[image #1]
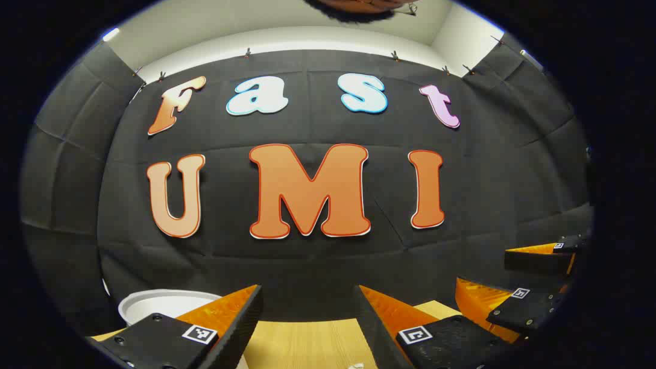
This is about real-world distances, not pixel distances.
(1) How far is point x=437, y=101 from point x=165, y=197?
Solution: about 1.166 meters
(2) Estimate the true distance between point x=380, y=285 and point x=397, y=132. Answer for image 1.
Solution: about 0.581 meters
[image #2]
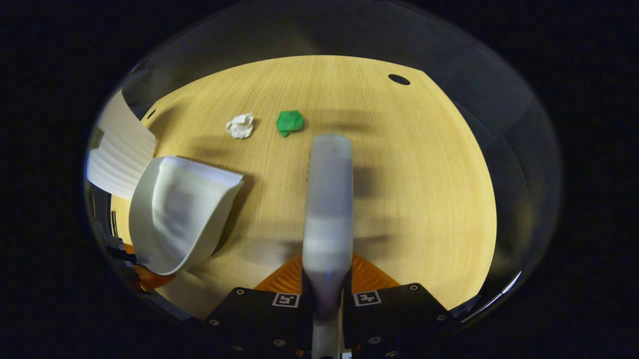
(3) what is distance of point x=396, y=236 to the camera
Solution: about 0.162 meters
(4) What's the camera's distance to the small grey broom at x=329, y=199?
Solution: about 0.114 meters
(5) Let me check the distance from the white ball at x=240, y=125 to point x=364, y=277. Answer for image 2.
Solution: about 0.251 meters
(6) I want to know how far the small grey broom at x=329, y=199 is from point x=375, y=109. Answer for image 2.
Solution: about 0.214 meters
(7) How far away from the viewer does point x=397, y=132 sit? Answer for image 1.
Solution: about 0.635 meters
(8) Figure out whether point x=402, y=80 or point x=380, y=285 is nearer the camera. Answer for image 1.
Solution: point x=380, y=285
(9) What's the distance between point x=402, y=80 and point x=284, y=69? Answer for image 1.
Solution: about 0.494 meters
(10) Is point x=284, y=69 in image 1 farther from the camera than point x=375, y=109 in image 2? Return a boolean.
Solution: true
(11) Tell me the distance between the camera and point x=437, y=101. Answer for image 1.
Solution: about 0.695 meters
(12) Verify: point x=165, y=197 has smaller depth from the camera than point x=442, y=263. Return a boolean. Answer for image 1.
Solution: true
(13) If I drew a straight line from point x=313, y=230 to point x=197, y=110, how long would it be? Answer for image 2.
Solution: about 0.401 meters
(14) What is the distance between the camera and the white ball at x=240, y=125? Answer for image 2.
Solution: about 0.200 meters
